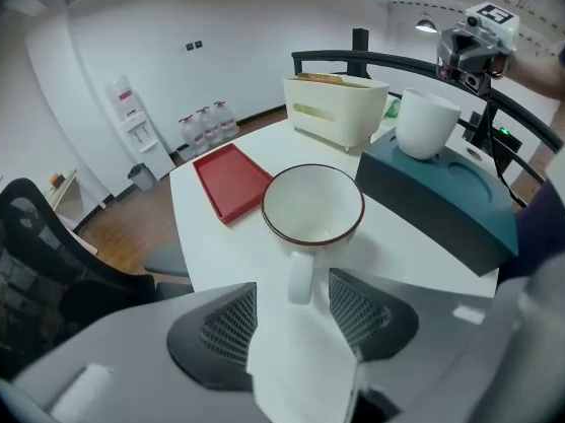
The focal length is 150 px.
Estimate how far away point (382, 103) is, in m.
0.26
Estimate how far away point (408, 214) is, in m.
0.18
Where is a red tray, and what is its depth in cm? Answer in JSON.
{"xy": [230, 181], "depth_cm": 27.3}
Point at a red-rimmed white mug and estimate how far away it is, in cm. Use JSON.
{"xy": [313, 209], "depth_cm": 15.8}
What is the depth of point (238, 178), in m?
0.28
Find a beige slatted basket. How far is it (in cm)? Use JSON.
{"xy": [334, 111], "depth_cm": 25.1}
